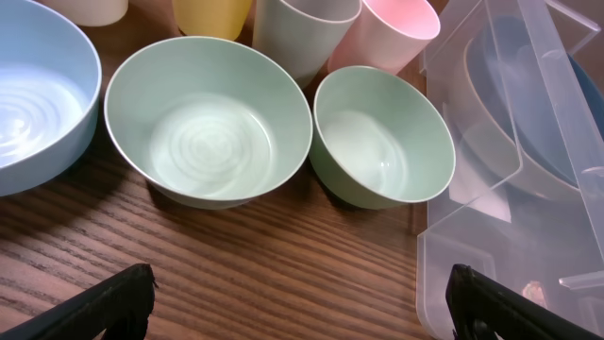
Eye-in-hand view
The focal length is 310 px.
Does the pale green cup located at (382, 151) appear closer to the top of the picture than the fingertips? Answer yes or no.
Yes.
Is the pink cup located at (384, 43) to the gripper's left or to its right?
Right.
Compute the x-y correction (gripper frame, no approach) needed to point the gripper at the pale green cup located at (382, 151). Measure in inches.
Right 2.8 in / down 1.3 in.
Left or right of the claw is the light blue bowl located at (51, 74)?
Left.
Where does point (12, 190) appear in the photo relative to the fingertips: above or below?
Above.
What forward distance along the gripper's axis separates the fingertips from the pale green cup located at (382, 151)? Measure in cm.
About 18.2 cm.
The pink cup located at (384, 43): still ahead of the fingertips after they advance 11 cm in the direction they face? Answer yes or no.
Yes.
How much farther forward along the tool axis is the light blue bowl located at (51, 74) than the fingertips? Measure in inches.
About 5.3 in.
